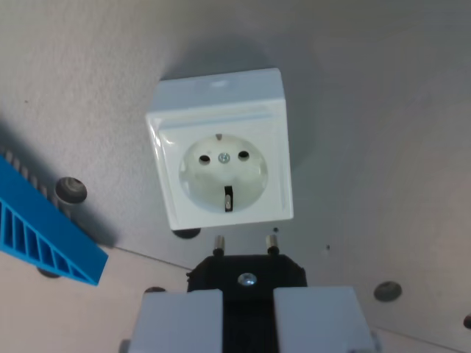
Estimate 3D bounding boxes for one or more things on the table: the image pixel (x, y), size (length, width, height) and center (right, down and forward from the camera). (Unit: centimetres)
white power socket: [220, 143], [6.1, 5.8, 5.0], [-0.5, -1.5, 21.9] cm

